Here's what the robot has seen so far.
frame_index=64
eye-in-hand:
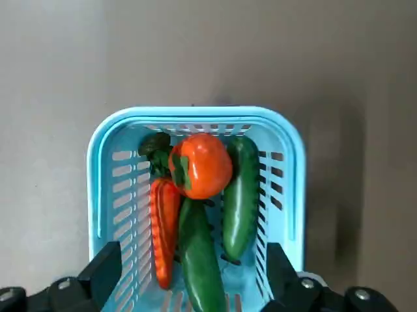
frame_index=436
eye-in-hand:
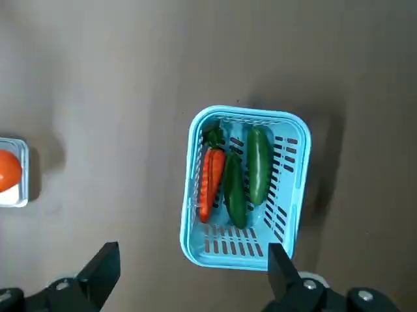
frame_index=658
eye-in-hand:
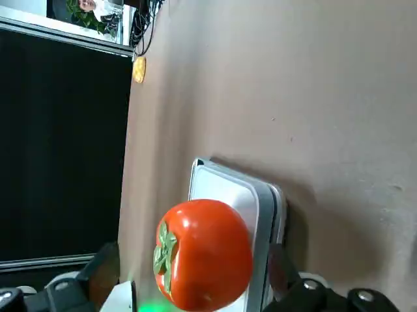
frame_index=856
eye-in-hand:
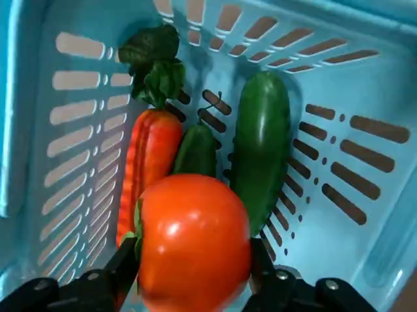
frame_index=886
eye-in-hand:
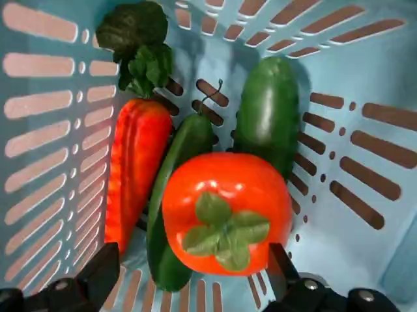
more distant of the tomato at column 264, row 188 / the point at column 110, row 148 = The point at column 110, row 148
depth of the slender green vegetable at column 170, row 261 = 0.20 metres
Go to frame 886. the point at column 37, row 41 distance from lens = 0.10 metres
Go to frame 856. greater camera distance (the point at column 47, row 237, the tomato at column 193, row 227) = The point at column 47, row 237
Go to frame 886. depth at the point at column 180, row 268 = 0.21 metres
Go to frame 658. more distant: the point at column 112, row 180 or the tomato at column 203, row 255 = The point at column 112, row 180
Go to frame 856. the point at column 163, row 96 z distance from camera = 0.22 metres
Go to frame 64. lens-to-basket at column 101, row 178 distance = 0.24 metres
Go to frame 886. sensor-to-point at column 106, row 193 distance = 0.23 metres
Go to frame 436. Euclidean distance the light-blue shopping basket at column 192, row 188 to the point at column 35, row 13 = 0.48 metres
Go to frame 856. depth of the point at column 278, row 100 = 0.21 metres
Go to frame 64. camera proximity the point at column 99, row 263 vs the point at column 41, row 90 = The point at column 99, row 263
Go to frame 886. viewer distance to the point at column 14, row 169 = 0.11 metres
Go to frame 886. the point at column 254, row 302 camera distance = 0.23 metres
